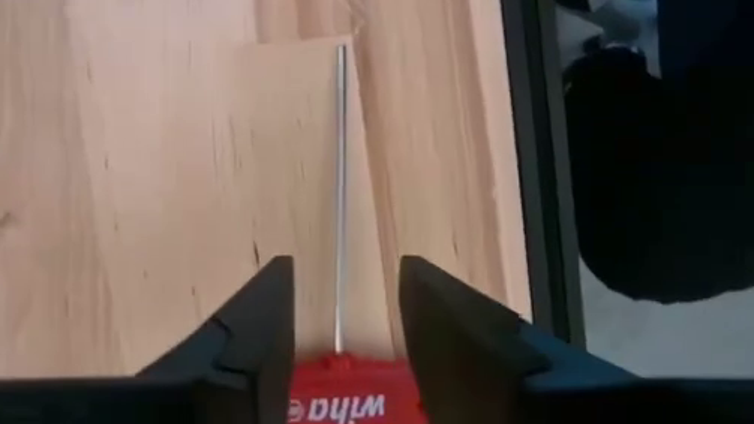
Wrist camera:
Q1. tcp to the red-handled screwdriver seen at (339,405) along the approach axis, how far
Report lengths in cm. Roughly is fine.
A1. around 2 cm

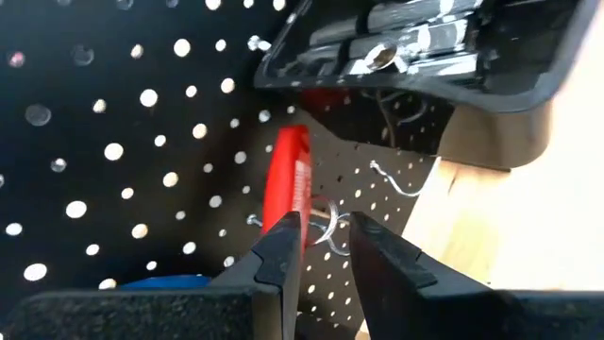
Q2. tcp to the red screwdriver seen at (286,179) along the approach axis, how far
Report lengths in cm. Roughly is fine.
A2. around 2 cm

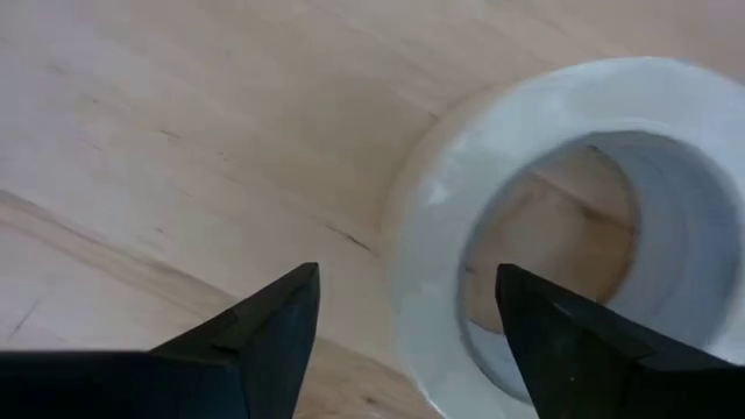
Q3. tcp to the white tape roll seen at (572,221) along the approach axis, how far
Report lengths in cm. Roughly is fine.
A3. around 3 cm

